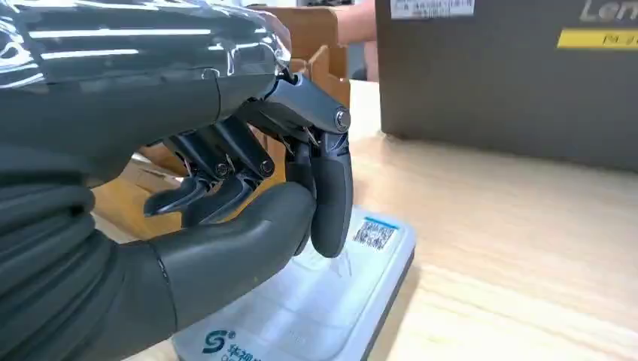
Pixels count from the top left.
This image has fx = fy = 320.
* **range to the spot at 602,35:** 227 mm
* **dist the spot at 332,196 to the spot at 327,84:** 119 mm
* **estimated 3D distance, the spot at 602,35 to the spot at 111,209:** 378 mm
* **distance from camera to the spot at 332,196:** 138 mm
